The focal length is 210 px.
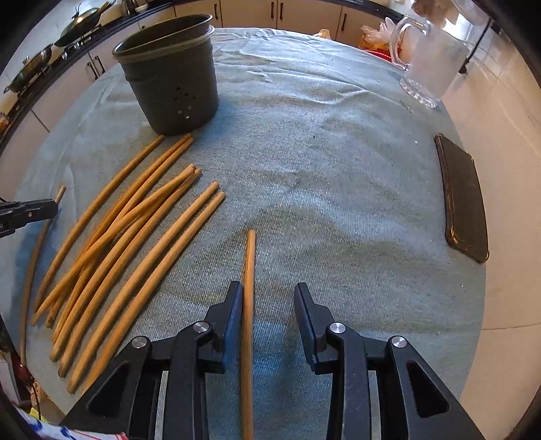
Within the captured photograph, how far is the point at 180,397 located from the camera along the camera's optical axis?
41 mm

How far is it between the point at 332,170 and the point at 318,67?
192 mm

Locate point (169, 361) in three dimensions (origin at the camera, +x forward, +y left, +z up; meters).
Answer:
(0.060, 0.036, -0.047)

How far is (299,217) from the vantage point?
143 millimetres

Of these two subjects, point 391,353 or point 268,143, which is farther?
point 268,143

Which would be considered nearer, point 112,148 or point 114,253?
point 114,253

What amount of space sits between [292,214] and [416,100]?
30.9cm

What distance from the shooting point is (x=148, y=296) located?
4.68 inches

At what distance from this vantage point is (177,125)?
0.15 meters

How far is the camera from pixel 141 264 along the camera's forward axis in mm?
122

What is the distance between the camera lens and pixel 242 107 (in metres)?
0.18

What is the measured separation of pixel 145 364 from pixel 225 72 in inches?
11.51

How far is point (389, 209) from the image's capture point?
148mm

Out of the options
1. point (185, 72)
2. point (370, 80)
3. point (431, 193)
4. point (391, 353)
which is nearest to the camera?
point (391, 353)

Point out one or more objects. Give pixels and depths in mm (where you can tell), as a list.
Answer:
- glass jug (429,64)
- loose chopsticks (128,237): 129 mm
- blue-grey tablecloth (338,176): 155 mm
- phone (463,200)
- dark perforated utensil holder (171,73): 104 mm

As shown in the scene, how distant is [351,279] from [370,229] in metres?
0.04

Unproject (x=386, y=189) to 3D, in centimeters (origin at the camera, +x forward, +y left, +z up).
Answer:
(15.4, -10.3, 3.8)

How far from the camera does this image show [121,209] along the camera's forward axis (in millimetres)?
139
